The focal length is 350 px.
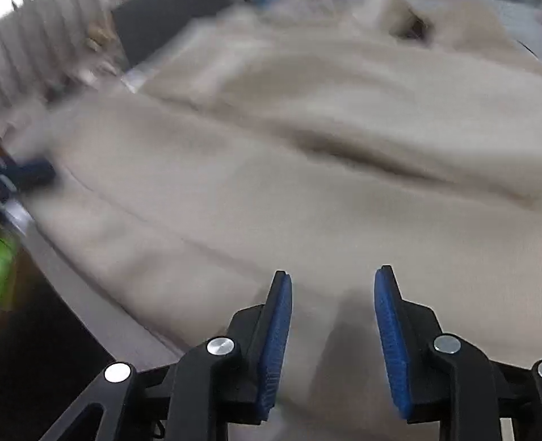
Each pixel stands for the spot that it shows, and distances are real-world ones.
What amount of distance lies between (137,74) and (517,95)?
34.6 cm

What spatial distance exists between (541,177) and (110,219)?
25.5 cm

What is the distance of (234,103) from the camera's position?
0.249m

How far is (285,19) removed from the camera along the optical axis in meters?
0.367

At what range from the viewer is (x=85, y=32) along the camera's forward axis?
1946mm

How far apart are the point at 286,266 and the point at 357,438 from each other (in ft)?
0.274

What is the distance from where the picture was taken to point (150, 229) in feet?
0.640

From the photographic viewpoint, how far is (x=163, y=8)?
126.3cm

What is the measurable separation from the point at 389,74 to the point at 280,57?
0.092 metres

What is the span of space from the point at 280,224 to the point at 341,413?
0.096 meters

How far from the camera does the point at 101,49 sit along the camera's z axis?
195.5 cm

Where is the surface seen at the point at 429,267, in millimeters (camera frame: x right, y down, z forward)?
(71, 22, 145)

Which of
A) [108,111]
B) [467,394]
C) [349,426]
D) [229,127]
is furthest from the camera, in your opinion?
[108,111]

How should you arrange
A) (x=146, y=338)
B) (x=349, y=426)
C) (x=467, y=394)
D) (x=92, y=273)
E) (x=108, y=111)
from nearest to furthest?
1. (x=467, y=394)
2. (x=349, y=426)
3. (x=146, y=338)
4. (x=92, y=273)
5. (x=108, y=111)

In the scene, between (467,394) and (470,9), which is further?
(470,9)

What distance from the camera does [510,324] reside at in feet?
0.388

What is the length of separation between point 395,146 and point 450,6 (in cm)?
30.5

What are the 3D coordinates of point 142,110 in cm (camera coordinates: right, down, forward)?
(-11.1, -8.9, 26.9)

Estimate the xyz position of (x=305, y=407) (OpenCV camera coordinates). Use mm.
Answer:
(11, 75, 125)

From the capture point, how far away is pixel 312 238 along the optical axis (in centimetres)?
16.9

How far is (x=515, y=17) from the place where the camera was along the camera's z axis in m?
0.389

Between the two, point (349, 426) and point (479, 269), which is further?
point (479, 269)
